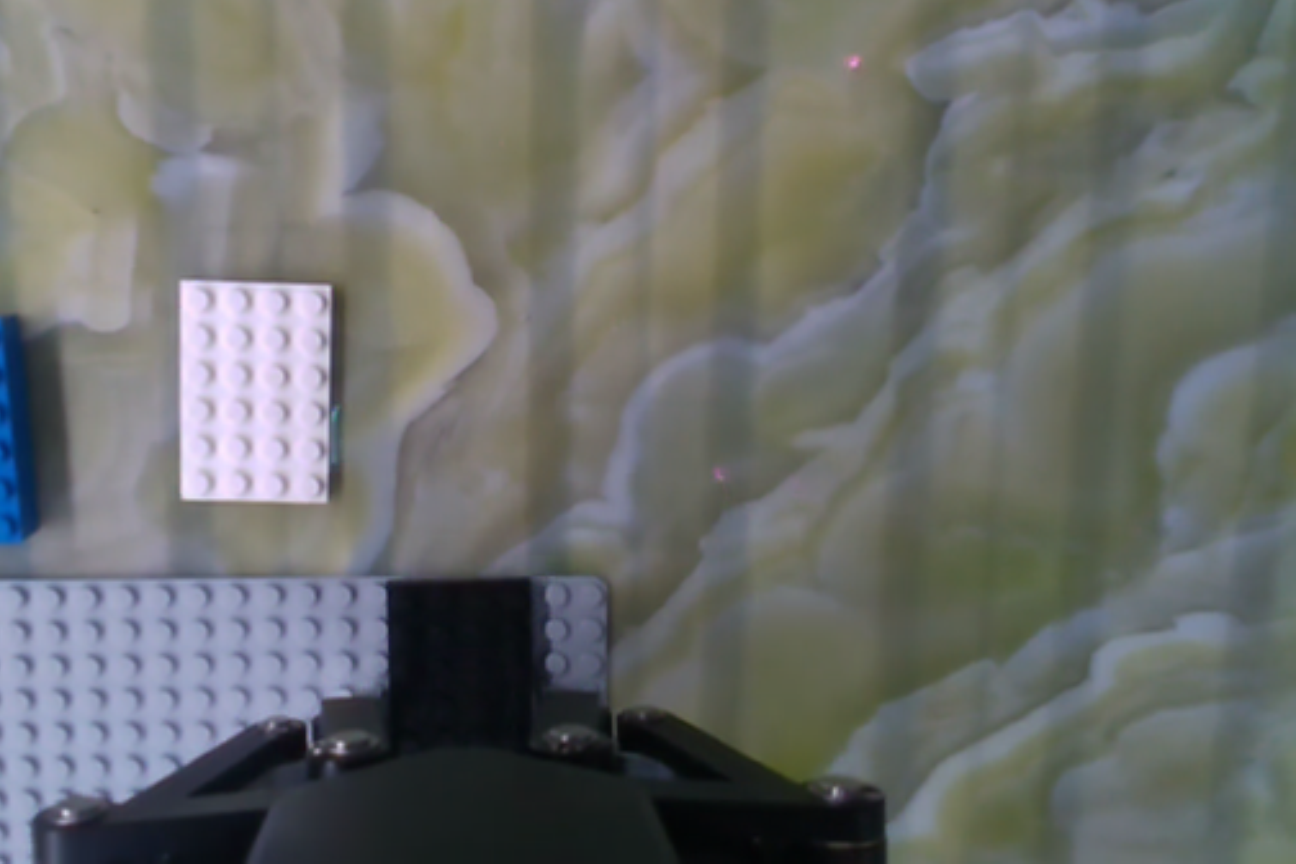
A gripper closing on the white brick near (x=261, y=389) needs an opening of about three centimetres.
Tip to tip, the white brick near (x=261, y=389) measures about five centimetres.
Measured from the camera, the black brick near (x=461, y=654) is twenty-four centimetres away.
